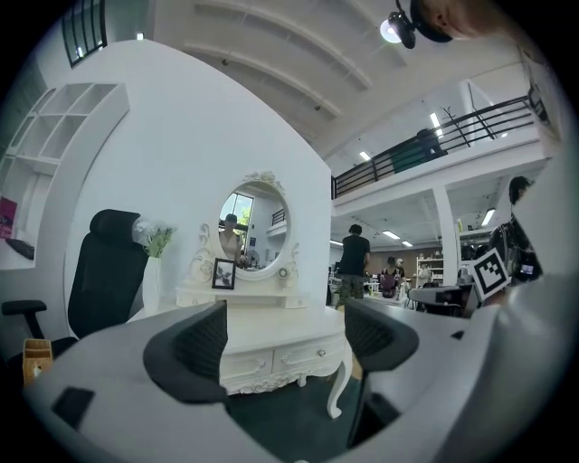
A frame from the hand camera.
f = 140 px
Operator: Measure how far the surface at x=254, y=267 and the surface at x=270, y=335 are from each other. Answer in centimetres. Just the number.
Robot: 46.2
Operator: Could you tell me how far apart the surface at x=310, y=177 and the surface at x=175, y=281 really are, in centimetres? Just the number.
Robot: 127.0
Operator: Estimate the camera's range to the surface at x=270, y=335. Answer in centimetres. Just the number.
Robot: 43.1
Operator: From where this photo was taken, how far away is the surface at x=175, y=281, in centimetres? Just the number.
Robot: 57.2
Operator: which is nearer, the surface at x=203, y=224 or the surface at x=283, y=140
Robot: surface at x=203, y=224
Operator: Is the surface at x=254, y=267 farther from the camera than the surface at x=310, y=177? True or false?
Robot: false
